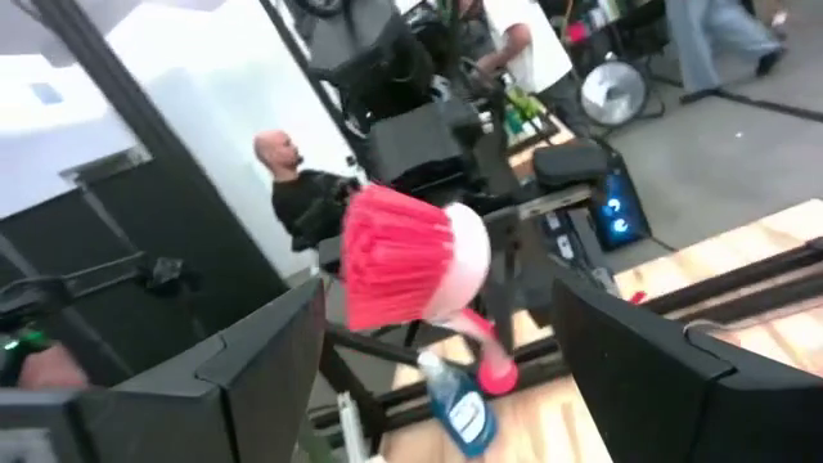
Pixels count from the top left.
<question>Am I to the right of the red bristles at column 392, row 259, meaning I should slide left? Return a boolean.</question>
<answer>true</answer>
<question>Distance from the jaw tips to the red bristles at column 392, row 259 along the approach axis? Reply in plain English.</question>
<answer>The gripper's remaining advance to be level with the red bristles at column 392, row 259 is 34 millimeters.</answer>
